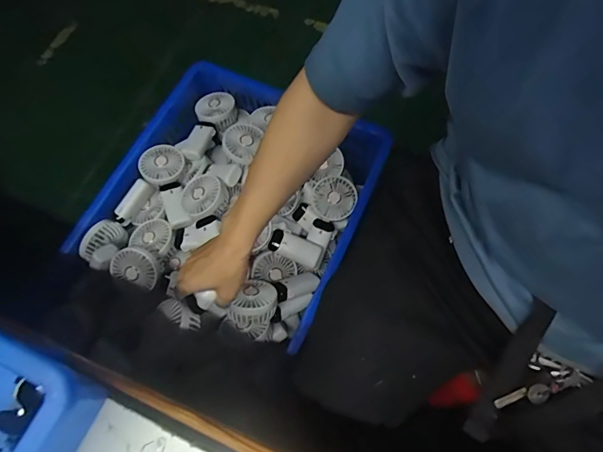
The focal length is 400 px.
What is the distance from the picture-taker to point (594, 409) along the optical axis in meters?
0.38

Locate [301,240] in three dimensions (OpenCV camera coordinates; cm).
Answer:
(0.0, 2.7, 77.5)

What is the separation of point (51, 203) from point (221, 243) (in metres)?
1.16

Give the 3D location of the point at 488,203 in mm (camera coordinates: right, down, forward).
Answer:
(178, -22, 379)

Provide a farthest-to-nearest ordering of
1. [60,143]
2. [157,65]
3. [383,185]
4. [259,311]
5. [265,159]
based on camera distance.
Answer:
[157,65]
[60,143]
[383,185]
[259,311]
[265,159]

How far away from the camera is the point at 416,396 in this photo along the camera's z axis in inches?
18.92

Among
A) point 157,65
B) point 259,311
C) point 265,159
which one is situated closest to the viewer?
point 265,159

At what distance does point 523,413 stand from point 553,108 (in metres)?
0.33

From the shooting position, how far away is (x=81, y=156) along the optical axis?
1472 mm

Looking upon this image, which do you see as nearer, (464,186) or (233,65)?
(464,186)

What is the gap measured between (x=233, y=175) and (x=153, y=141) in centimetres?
23.8

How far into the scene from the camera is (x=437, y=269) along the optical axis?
0.49 m

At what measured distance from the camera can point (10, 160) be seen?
128.4 cm

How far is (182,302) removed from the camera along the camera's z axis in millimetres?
587

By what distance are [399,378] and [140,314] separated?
19.67 inches

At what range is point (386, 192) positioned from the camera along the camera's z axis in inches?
29.90

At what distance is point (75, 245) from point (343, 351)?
573mm

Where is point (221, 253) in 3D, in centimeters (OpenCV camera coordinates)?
(-10.5, 3.6, 53.0)

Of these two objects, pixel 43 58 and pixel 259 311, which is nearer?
pixel 259 311

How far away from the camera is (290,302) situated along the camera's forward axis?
0.74 metres

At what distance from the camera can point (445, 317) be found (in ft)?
1.52

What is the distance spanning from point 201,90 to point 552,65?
82.3cm

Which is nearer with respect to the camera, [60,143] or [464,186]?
[464,186]
